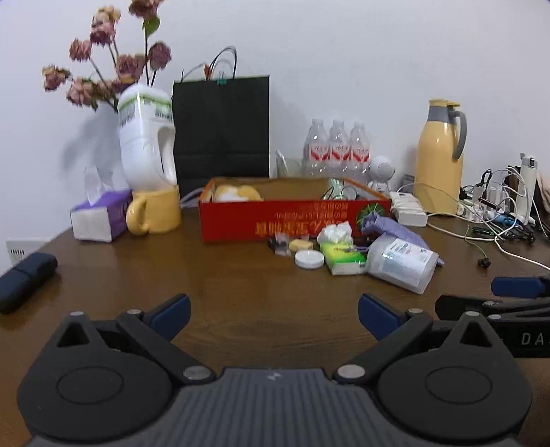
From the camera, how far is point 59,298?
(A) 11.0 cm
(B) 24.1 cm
(B)
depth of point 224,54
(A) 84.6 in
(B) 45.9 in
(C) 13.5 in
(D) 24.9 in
(D)
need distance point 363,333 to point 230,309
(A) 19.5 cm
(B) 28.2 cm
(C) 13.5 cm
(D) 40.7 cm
(C)
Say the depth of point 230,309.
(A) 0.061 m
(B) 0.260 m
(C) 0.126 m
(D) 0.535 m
(B)
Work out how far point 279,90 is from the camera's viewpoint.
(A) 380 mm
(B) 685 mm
(B)
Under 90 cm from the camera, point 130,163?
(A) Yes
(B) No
(A)
